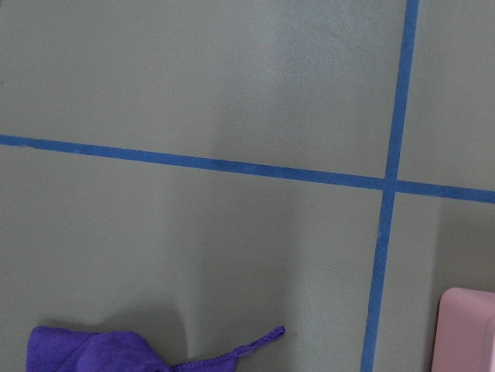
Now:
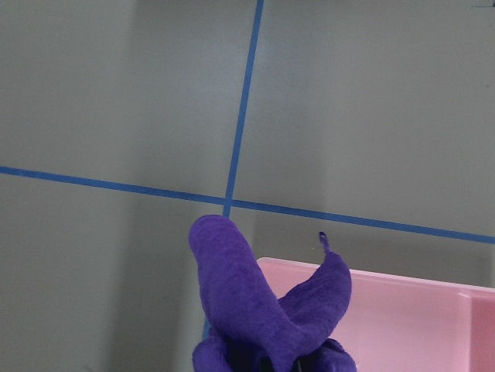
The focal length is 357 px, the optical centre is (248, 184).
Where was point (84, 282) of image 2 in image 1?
[175, 308]
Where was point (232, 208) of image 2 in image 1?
[398, 194]
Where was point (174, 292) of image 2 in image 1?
[307, 328]
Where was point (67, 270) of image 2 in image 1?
[150, 290]
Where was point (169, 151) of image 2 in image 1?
[288, 104]
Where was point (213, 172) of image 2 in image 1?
[364, 135]
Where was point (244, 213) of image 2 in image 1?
[420, 204]
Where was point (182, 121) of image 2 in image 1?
[307, 51]
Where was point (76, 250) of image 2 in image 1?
[159, 262]
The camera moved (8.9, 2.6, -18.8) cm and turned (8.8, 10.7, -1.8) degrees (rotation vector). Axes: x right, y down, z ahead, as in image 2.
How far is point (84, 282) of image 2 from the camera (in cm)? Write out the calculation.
In image 1: (175, 308)
Lens distortion: small
Without the rotation = (175, 308) rotated by (-8.8, -10.7, 1.8) degrees = (88, 380)
Parallax in y = 380 - 282 = 98 px
Pixels from centre = 380 - 184 = 196 px
Depth = (focal length * move down - pixels from centre * move ahead) / parallax = (357 * 2.6 - 196 * (-18.8)) / 98 = (928.2 - (-3684.8)) / 98 = 4613 / 98 = 47.1 cm
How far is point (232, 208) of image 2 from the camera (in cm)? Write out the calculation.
In image 1: (398, 194)
Lens distortion: small
Without the rotation = (398, 194) rotated by (-8.8, -10.7, 1.8) degrees = (325, 251)
Parallax in x = 325 - 232 = 93 px
Pixels from centre = 325 - 248 = 77 px
Depth = (focal length * move right - pixels from centre * move ahead) / parallax = (357 * 8.9 - 77 * (-18.8)) / 93 = (3177.3 - (-1447.6)) / 93 = 4624.9 / 93 = 49.7 cm
